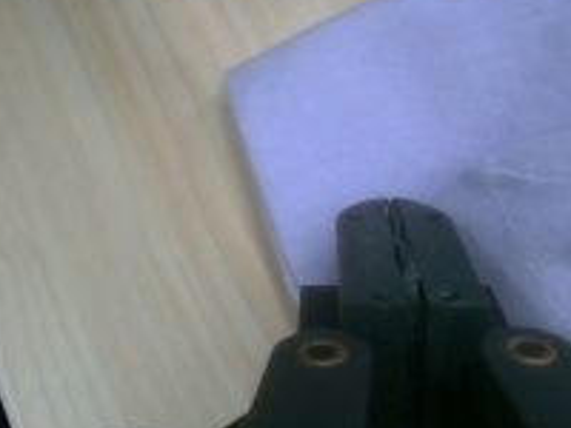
Operator: In terms of distance from the camera, by what margin does point (104, 329) exceed point (304, 278)? Round it. Reply in plain English.
Robot: The distance from the camera to point (104, 329) exceeds that to point (304, 278) by 2 cm.
Operator: Now find how far point (286, 135) is from point (55, 358). Round it. Reply in plain English.
Robot: The vector from point (55, 358) to point (286, 135) has a length of 6 cm.
Operator: Checking: how far is point (498, 184) from my camera right now? Round it. Reply in plain English.
Robot: The estimated depth of point (498, 184) from the camera is 9 cm.
Operator: which of point (284, 372) and point (55, 358) does the camera see from farther away
Reply in plain English.
Robot: Of point (284, 372) and point (55, 358), the one farther from the camera is point (55, 358).
Operator: Which has more distance from the camera: point (135, 169) or point (286, 135)? Reply in plain English.
Robot: For point (286, 135) versus point (135, 169), the deeper object is point (135, 169).
